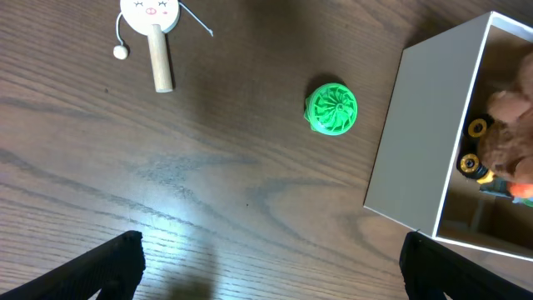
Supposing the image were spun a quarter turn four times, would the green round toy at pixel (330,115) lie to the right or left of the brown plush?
left
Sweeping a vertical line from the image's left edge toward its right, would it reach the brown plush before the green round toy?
no
